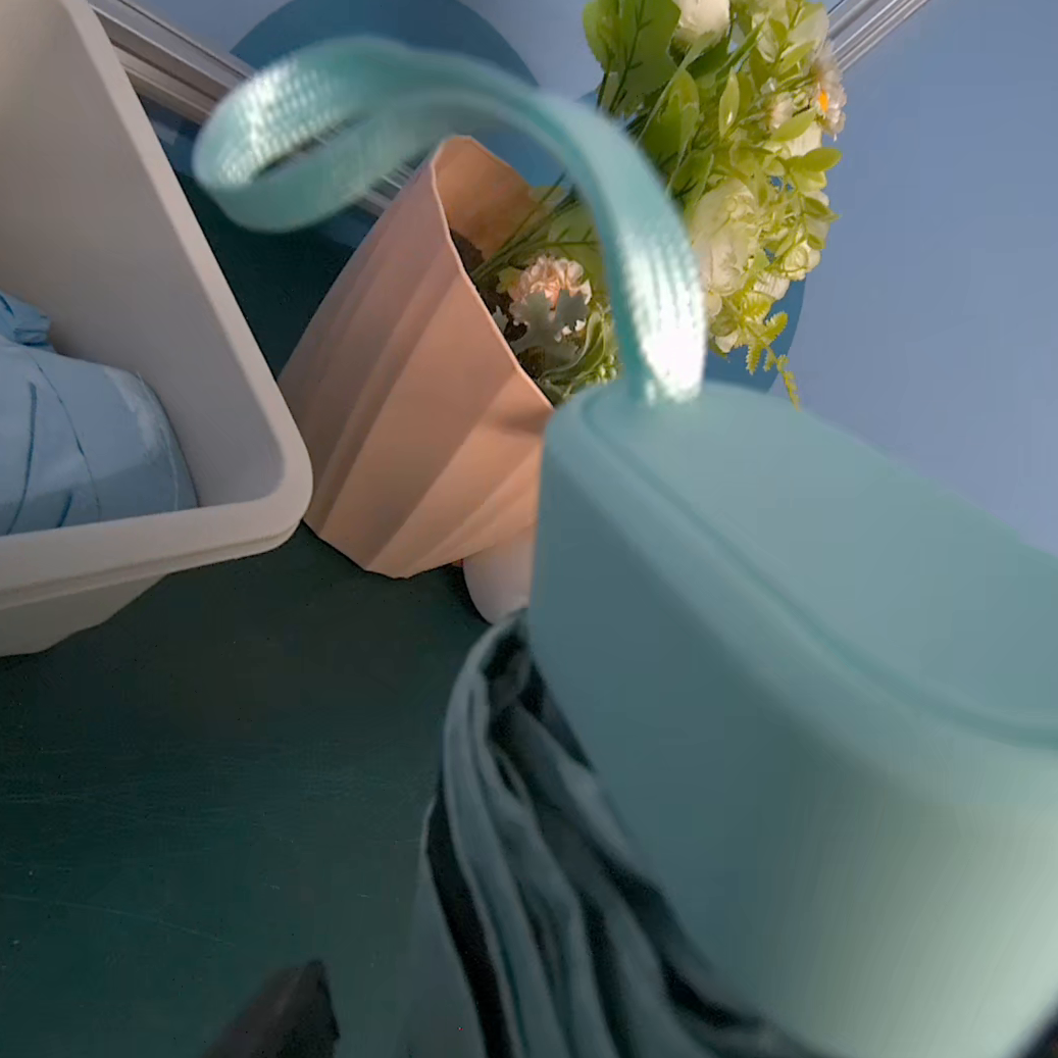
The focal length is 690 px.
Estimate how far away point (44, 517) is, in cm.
18.0
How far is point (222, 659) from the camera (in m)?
0.332
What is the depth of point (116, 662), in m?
0.294
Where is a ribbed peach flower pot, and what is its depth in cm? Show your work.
Position in the image: (421, 413)
Endpoints: (398, 197), (430, 567)
Span in the image = sqrt((430 - 398)^2 + (567 - 197)^2) = 371 px
Physical span: about 19.4 cm
Depth = focal length * physical span / span in the image = 690 * 19.4 / 371 = 36.1 cm
